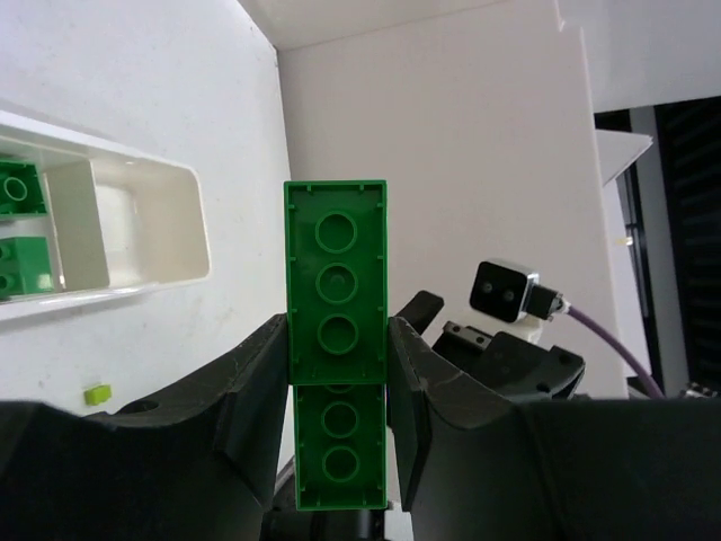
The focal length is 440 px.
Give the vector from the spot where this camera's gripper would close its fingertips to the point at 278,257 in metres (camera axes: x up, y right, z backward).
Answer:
(0.047, -0.127, -0.547)

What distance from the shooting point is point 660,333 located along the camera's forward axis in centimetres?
373.5

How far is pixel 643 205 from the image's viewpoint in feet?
12.146

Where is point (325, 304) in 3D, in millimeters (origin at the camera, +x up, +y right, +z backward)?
(-9, -12, -142)

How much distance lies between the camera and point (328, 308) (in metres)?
0.142

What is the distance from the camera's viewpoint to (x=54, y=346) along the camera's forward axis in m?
0.290

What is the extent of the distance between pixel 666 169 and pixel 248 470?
4.384m

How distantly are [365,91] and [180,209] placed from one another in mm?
554

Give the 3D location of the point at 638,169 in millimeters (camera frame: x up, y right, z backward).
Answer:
(906, 2330, -3692)

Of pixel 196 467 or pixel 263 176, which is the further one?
pixel 263 176

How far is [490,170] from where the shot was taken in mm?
786

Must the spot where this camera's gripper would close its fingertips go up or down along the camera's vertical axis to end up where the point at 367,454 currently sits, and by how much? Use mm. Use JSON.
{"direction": "down", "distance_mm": 45}

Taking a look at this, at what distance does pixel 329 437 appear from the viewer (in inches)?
5.94

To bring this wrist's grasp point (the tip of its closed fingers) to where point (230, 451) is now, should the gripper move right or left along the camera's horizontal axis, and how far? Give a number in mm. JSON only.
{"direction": "left", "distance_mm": 17}

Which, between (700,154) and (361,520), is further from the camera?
(700,154)

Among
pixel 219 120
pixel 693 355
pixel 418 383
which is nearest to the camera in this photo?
pixel 418 383

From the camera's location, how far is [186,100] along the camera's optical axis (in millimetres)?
483

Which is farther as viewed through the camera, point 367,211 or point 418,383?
point 367,211

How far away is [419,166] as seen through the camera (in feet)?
2.646

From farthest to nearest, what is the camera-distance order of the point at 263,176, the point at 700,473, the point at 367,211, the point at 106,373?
1. the point at 263,176
2. the point at 106,373
3. the point at 367,211
4. the point at 700,473

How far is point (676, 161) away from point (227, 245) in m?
4.012

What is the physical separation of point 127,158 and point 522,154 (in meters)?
0.666

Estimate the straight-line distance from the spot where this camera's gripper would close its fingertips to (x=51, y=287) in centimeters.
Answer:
21.9

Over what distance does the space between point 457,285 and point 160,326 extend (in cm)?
53.8

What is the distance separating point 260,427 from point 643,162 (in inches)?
173.91

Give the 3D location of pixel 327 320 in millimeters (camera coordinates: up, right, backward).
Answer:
(-14, -11, -140)

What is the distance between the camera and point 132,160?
30.6cm
